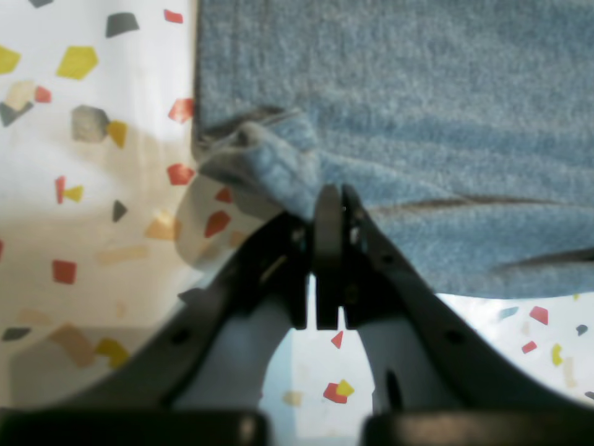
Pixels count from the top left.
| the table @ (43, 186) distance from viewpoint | 12.6 centimeters |
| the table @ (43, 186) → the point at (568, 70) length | 25.3 centimeters |
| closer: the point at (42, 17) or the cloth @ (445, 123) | the point at (42, 17) |
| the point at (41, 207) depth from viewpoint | 12.6 centimeters |
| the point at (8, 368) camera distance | 12.2 centimeters |
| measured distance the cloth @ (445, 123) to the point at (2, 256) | 18.7 centimeters |
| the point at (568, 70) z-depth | 17.3 centimeters |
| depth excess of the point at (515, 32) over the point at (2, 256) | 4.1 centimeters |
